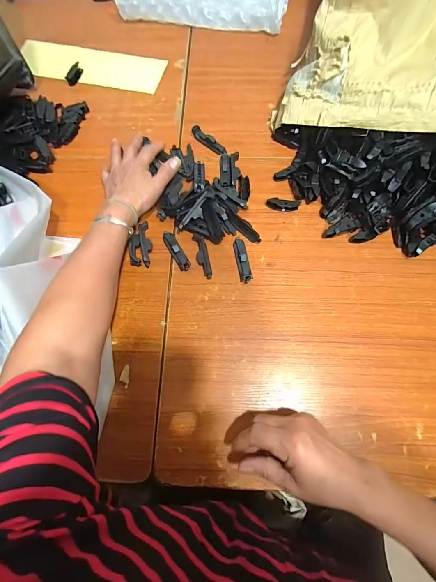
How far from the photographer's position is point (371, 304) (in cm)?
40.9

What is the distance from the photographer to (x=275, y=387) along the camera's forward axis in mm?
375

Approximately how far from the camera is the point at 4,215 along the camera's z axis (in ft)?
1.406

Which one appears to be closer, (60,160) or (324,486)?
(324,486)

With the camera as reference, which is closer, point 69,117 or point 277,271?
point 277,271

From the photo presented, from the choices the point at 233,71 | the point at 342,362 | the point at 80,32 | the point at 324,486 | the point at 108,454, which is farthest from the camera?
the point at 80,32

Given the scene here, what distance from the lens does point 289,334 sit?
1.306 ft

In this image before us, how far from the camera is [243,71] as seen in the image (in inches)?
22.13

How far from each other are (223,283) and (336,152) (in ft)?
0.917

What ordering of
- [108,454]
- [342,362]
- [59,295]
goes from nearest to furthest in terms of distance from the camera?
[59,295]
[108,454]
[342,362]

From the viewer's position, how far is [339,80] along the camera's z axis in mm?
421

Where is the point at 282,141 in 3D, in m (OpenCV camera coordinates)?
(0.116, -0.269, 0.499)

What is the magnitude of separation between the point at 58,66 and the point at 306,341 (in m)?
0.731

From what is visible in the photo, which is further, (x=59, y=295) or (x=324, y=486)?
(x=59, y=295)

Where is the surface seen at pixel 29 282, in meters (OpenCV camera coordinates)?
(-0.211, -0.009, 0.311)

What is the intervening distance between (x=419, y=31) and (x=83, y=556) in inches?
27.98

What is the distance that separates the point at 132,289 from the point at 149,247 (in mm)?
70

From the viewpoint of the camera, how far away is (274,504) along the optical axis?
456mm

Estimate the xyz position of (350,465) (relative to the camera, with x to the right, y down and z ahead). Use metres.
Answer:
(0.133, 0.176, 0.280)

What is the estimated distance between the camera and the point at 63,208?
476 mm

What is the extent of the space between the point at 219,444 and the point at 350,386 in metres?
0.189

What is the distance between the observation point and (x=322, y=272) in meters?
0.425

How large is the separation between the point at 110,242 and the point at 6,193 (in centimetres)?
27.2
